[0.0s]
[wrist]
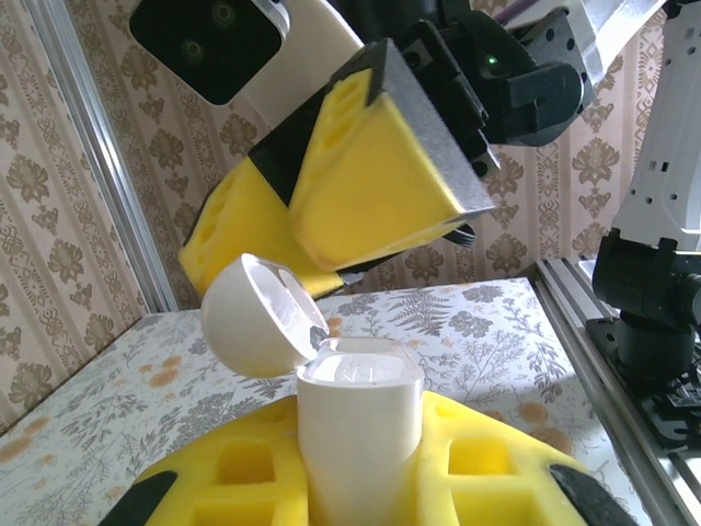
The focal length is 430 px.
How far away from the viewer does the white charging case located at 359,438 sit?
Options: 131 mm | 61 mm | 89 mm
61 mm
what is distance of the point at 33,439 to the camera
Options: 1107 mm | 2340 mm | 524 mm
524 mm
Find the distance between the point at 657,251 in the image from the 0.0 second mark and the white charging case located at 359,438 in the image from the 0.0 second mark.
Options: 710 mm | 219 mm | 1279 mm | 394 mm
394 mm
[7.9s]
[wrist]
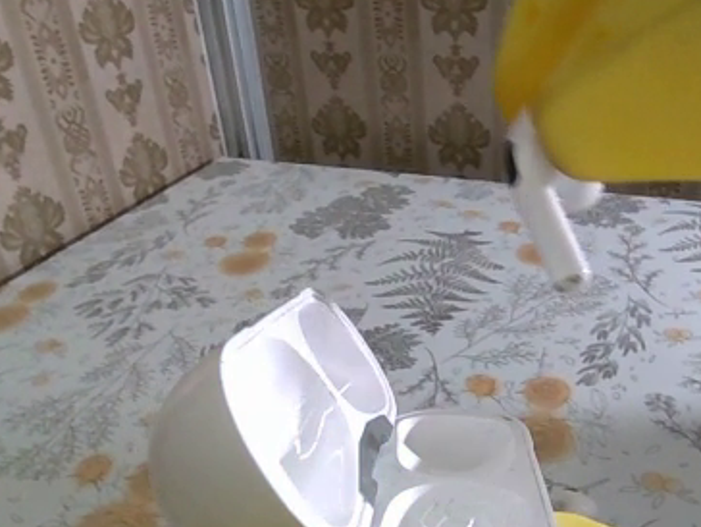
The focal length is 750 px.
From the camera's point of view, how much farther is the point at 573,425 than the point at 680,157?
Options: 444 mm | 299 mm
299 mm
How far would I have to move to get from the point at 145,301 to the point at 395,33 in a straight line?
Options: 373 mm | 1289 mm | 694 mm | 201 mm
373 mm
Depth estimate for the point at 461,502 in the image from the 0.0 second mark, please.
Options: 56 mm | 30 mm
56 mm
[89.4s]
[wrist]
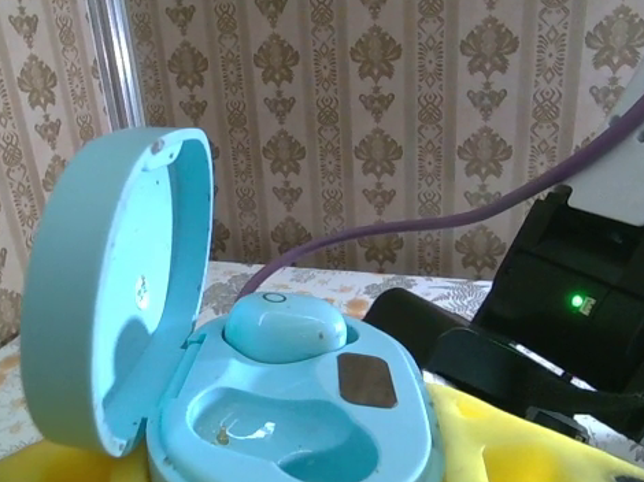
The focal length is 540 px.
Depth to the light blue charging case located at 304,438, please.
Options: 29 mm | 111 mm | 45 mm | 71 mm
71 mm
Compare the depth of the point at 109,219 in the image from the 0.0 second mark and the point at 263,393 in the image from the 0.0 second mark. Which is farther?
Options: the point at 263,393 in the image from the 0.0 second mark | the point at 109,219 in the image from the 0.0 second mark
the point at 109,219 in the image from the 0.0 second mark
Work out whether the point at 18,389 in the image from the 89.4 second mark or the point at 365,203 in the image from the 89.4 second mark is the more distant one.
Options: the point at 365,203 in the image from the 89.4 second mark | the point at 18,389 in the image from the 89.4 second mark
the point at 365,203 in the image from the 89.4 second mark
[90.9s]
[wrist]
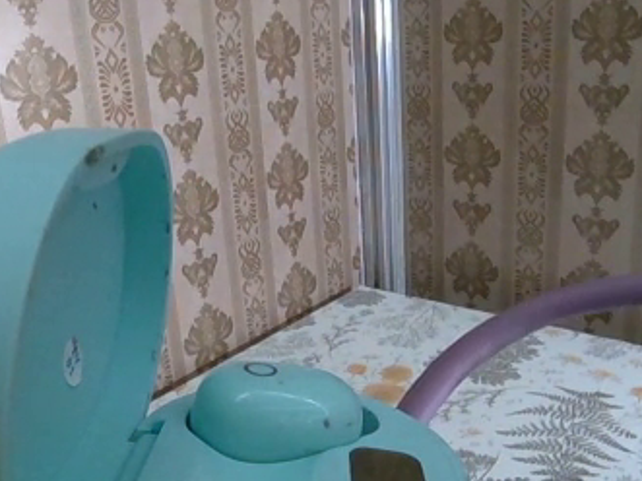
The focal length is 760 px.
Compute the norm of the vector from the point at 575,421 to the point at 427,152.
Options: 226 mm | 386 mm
386 mm
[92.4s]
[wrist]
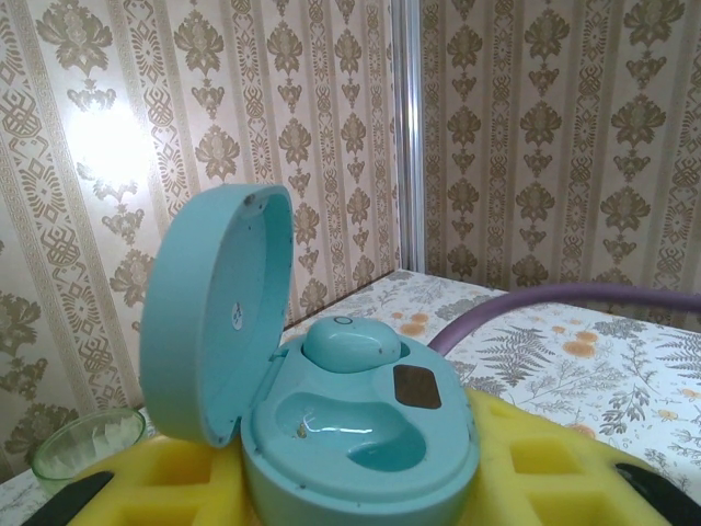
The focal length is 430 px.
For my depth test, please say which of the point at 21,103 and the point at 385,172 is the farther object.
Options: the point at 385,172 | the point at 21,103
the point at 385,172
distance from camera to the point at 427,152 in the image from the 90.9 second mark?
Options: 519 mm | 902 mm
902 mm
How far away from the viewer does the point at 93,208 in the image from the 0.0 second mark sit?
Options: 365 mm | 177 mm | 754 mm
754 mm
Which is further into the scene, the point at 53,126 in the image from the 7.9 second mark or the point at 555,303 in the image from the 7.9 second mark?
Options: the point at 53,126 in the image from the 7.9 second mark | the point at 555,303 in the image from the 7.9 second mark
the point at 53,126 in the image from the 7.9 second mark
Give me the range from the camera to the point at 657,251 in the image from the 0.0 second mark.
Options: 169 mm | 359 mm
359 mm
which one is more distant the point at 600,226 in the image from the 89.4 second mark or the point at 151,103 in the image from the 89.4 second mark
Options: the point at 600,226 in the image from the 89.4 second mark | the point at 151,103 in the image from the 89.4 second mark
the point at 151,103 in the image from the 89.4 second mark
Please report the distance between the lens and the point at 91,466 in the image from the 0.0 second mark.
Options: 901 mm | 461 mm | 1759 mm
461 mm
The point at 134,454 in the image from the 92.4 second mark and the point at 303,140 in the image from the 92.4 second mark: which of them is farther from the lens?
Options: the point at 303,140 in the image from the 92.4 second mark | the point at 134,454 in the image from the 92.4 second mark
the point at 303,140 in the image from the 92.4 second mark
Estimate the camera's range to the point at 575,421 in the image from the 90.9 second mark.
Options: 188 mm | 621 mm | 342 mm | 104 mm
621 mm
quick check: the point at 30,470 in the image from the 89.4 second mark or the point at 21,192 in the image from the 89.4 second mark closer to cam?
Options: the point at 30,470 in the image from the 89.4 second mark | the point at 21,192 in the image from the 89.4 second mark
the point at 30,470 in the image from the 89.4 second mark
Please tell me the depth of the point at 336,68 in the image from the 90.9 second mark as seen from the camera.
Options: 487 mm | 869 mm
869 mm
